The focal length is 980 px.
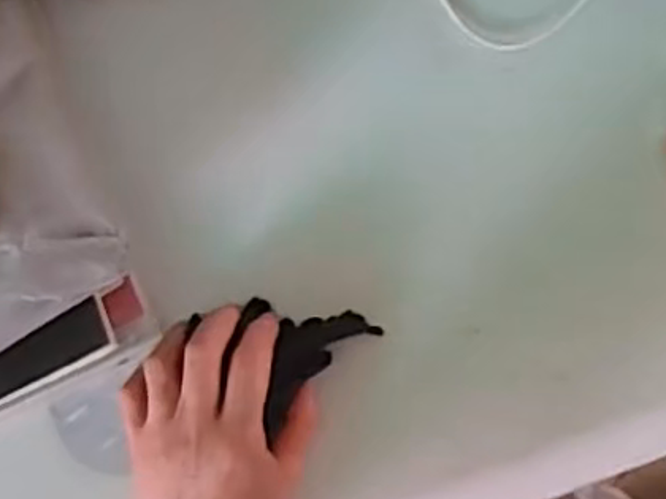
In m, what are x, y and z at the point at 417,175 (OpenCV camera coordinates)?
(0.048, -0.042, 0.573)

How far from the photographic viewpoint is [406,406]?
0.554 m

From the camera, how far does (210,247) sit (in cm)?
58.8

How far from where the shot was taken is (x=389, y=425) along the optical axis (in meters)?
0.552

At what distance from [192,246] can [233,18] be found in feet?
0.483

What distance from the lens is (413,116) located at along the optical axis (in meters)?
0.577

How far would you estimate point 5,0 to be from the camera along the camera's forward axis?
55.3 cm

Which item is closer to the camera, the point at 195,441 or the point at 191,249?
the point at 195,441

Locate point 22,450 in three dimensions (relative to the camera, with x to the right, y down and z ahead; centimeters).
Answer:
(-23.1, 15.0, 70.3)

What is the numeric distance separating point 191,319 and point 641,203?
26.1 cm

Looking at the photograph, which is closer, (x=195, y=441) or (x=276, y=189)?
(x=195, y=441)

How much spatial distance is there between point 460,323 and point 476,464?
81 mm

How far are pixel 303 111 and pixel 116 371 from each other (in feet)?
0.639

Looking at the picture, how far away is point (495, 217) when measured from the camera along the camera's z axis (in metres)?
0.561

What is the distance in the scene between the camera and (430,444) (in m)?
0.552

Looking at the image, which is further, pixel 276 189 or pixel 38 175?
pixel 276 189

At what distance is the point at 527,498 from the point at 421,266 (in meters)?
0.147

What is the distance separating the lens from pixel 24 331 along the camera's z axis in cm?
51.6

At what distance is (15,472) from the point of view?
2.292 feet

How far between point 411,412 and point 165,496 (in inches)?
5.74

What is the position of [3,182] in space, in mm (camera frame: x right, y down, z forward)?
(-174, -34, 507)
